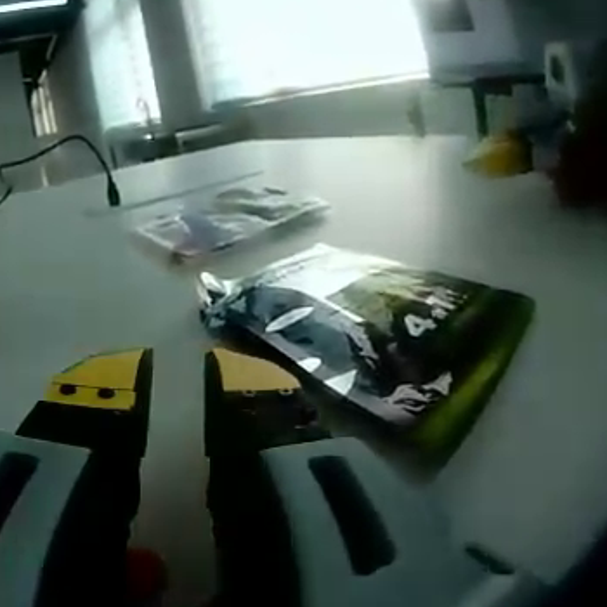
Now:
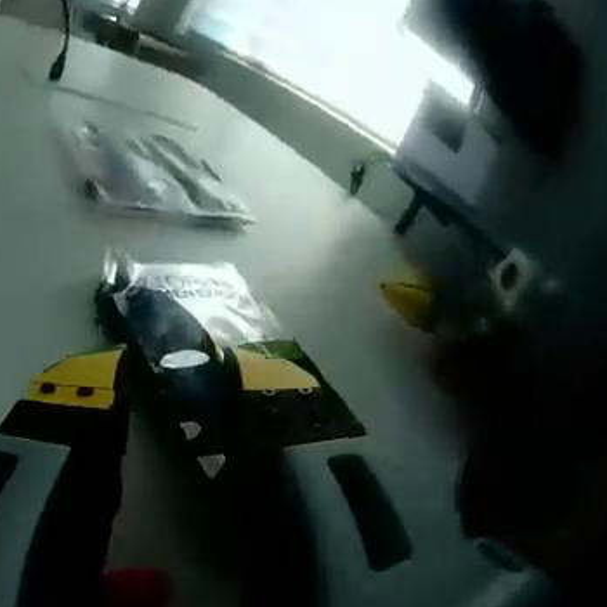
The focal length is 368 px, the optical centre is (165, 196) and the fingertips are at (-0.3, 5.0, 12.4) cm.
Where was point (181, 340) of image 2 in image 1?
[282, 308]
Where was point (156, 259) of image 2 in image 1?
[249, 271]
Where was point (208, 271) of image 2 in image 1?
[298, 256]
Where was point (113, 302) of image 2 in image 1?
[215, 313]
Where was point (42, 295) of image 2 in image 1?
[156, 336]
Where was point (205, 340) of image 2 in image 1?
[306, 299]
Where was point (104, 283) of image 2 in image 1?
[205, 305]
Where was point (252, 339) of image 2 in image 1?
[353, 279]
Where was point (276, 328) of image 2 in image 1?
[377, 263]
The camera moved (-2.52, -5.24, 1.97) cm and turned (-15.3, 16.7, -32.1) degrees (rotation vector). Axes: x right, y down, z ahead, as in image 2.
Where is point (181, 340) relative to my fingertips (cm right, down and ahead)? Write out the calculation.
Match in image 1: (282, 308)
Lens distortion: small
Without the rotation = (282, 308) rotated by (15.3, -16.7, 32.1) degrees = (128, 222)
Shift in y = 222 - 340 = -118 px
Pixels from centre = 222 - 196 = 26 px
Depth = (focal length * move down - pixels from centre * move ahead) / shift = (368 * (-5.24) - 26 * 1.97) / (-118) = (-1928.32 - 51.22) / (-118) = -1979.54 / (-118) = 16.8 cm
Right of the camera ≈ 0.8 cm
Down from the camera ≈ 7.0 cm
From the fingertips = (right, down, depth) - fingertips = (0.8, 7.0, 16.8) - (-0.3, 5.0, 12.4) = (1.1, 2.0, 4.4) cm
Would the fingertips close on that exact spot? no
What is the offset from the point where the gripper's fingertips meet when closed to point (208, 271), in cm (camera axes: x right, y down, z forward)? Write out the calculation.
Match in image 1: (298, 256)
Lens distortion: small
Without the rotation = (298, 256) rotated by (15.3, -16.7, 32.1) degrees = (167, 190)
Shift in y = 190 - 271 = -81 px
Pixels from centre = 190 - 196 = -6 px
Depth = (focal length * move down - pixels from centre * move ahead) / shift = (368 * (-5.24) - (-6) * 1.97) / (-81) = (-1928.32 - (-11.82)) / (-81) = -1916.5 / (-81) = 23.7 cm
Right of the camera = (x - centre x) * depth / focal length = (208 - 165) * 23.7 / 368 = 2.8 cm
Down from the camera = (y - centre y) * depth / focal length = (271 - 196) * 23.7 / 368 = 4.8 cm
From the fingertips = (right, down, depth) - fingertips = (2.8, 4.8, 23.7) - (-0.3, 5.0, 12.4) = (3.1, -0.2, 11.3) cm
Would the fingertips close on that exact spot? no
